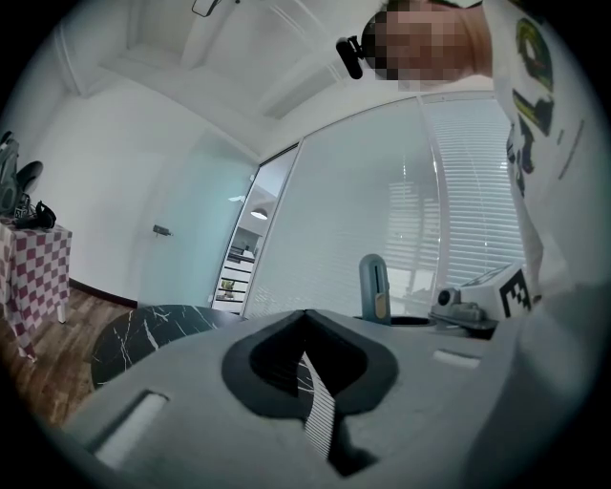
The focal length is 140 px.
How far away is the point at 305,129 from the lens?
147.1 cm

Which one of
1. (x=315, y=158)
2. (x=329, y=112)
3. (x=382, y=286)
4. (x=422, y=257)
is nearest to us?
(x=382, y=286)

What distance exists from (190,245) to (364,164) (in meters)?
2.016

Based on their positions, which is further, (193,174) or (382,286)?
(193,174)

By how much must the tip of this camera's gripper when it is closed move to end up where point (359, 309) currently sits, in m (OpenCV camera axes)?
(0.233, 0.248, 0.465)

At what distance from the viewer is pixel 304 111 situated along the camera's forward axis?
1816 millimetres

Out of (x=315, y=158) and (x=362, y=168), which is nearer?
(x=362, y=168)

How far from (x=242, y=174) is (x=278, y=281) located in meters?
1.802

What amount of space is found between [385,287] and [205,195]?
210.9 cm

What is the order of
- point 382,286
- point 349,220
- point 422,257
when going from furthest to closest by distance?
point 349,220 → point 422,257 → point 382,286

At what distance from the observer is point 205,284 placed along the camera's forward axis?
170.4 centimetres

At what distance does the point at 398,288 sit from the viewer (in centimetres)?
50.4

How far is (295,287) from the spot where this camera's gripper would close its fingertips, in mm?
767

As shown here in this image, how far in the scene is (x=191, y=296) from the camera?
154.9 cm

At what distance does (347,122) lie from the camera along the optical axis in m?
1.019

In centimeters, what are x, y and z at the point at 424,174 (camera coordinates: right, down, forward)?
(58.4, -32.8, 54.4)

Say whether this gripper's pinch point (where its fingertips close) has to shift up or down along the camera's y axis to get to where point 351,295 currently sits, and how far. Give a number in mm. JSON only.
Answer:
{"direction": "down", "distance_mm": 196}

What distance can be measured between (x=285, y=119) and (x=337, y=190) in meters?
2.398

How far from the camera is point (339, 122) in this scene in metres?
1.095

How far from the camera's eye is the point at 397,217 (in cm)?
59.0

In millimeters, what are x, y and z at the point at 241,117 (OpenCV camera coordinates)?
(-1042, -2033, 1814)

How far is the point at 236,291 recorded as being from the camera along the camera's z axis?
2.335 meters

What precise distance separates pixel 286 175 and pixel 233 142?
4.190ft

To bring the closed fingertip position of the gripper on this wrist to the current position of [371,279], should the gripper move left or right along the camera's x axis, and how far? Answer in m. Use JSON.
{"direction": "right", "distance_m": 0.062}

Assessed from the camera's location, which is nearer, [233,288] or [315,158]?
[315,158]

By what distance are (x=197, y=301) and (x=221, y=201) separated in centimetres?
141.9

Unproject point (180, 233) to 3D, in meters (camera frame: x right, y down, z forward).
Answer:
(-1.496, -0.096, 1.425)
